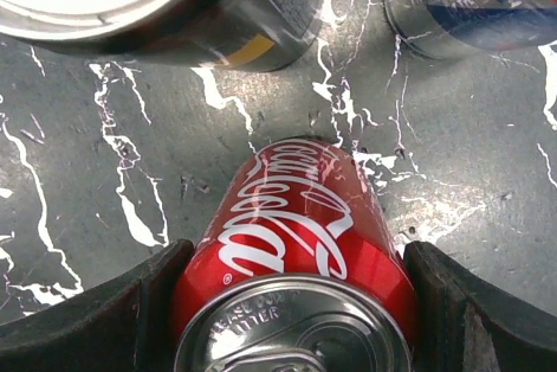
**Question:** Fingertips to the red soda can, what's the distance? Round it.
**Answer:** Looks like 0.05 m.

